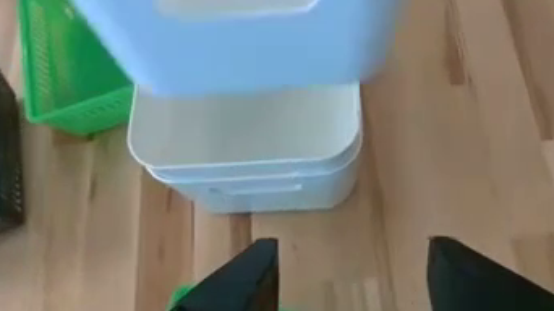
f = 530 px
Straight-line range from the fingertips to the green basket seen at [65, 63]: 437mm.
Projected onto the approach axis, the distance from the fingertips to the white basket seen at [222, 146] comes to 295mm.
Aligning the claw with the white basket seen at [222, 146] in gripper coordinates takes 81mm left and 65mm down.
